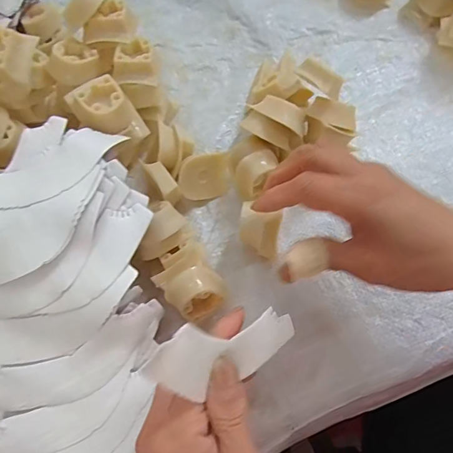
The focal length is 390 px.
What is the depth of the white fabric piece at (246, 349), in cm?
20.3
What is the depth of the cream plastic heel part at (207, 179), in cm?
33.5
